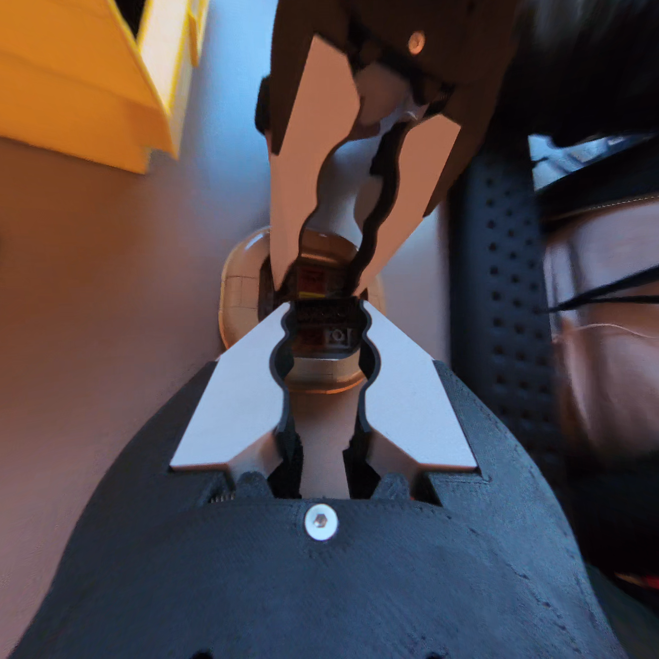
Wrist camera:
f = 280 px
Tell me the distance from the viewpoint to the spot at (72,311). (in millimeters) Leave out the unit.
124
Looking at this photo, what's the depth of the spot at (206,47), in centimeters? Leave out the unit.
18.2
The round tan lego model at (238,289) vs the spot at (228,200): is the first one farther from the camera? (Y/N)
N.
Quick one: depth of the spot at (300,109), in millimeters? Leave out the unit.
108
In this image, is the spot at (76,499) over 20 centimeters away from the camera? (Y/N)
N.
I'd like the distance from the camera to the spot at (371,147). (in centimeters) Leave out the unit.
22.2
